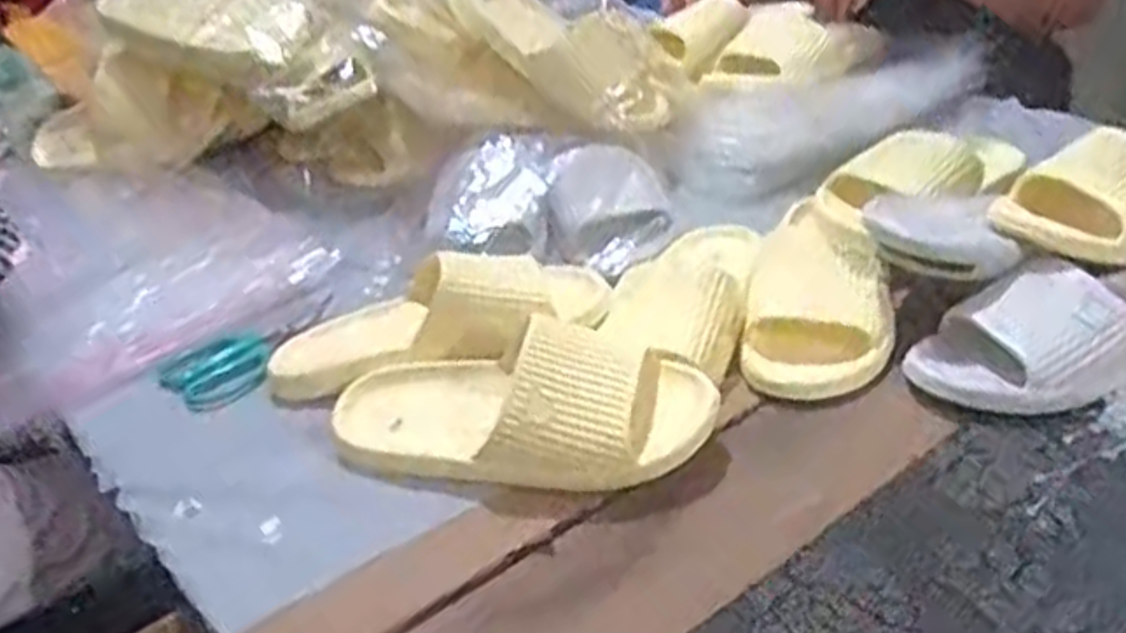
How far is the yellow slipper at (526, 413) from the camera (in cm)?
71.8
